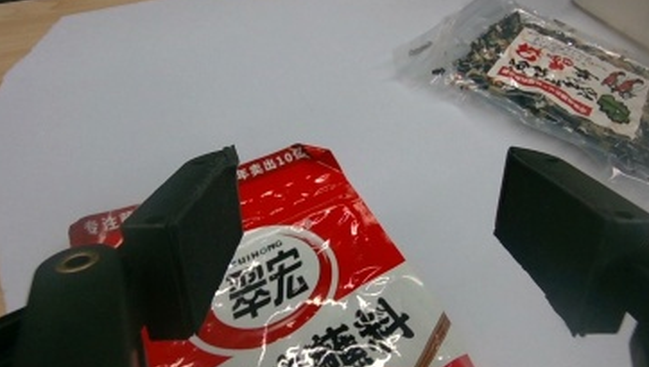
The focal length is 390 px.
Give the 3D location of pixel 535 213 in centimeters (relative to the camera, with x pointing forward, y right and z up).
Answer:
(9.0, 5.0, -0.7)

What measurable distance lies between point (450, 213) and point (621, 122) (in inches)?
6.55

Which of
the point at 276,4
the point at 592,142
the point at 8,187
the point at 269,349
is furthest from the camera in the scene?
the point at 276,4

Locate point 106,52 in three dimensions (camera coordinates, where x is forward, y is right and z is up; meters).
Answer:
(0.324, -0.176, 0.106)

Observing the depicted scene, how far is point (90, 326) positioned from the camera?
58 millimetres

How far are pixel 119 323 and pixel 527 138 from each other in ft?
0.99

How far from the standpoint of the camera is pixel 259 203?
0.767ft

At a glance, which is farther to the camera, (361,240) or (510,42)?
(510,42)

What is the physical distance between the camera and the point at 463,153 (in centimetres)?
28.0

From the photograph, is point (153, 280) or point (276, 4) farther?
point (276, 4)

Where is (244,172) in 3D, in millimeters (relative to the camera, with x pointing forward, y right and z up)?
(242, -48, 6)

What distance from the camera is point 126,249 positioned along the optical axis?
7.5cm

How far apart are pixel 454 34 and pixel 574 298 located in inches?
12.83

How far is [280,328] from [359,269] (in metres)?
0.05

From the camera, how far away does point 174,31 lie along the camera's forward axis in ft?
1.14

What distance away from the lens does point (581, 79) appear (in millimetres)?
315

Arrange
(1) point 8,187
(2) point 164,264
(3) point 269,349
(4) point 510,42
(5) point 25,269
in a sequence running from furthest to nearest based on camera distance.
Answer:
(4) point 510,42
(1) point 8,187
(5) point 25,269
(3) point 269,349
(2) point 164,264

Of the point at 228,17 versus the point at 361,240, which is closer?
the point at 361,240

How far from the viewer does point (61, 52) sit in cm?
32.1

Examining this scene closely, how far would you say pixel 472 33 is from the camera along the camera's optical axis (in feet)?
1.16

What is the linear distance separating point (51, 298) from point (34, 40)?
39.0 cm

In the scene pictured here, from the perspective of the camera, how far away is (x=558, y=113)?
28.7 centimetres

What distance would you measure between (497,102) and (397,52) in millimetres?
103
